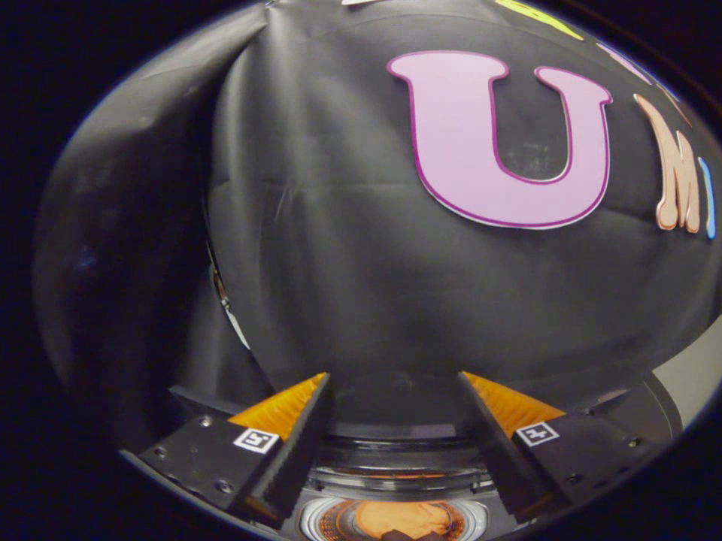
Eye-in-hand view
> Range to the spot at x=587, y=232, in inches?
9.2 in.
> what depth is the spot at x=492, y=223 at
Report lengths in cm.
28.2 cm.
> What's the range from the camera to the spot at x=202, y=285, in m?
0.288 m.
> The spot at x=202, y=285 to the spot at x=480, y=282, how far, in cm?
38.8 cm.
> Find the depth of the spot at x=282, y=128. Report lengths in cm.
26.1 cm.
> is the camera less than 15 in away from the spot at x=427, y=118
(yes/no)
Yes.
